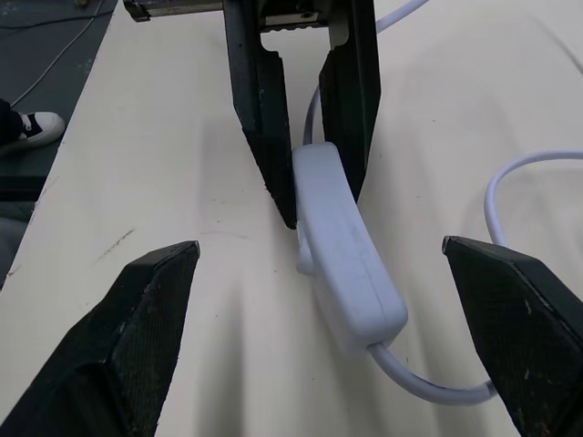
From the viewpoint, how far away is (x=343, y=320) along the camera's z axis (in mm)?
82

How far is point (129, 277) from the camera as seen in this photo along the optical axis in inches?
2.87

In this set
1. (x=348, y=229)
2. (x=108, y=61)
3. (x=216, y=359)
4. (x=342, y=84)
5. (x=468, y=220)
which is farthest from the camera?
(x=108, y=61)

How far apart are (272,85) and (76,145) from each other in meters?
0.135

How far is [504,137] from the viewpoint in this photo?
0.202 meters

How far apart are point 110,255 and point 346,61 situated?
0.128 metres

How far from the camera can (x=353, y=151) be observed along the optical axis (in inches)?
4.43

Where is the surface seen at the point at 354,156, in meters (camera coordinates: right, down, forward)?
(0.021, -0.019, 0.113)

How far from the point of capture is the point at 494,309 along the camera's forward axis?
78mm

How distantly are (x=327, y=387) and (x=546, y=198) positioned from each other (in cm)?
14.7

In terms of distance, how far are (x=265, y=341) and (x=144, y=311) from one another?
8.7 cm

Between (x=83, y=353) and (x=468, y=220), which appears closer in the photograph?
(x=83, y=353)

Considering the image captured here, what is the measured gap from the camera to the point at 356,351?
0.282 ft

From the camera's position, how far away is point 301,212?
9.7 centimetres

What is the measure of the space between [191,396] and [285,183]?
90 mm

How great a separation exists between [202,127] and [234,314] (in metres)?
0.104

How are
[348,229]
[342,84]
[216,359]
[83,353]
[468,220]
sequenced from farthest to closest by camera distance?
1. [468,220]
2. [216,359]
3. [342,84]
4. [348,229]
5. [83,353]

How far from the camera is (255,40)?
0.352 feet

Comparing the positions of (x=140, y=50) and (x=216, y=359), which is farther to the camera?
(x=140, y=50)

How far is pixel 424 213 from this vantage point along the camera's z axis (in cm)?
17.7

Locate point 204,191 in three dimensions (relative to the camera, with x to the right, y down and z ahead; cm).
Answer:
(-4.1, -1.3, 17.7)

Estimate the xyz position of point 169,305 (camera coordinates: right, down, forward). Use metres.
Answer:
(-0.026, 0.020, 0.080)

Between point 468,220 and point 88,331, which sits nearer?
point 88,331
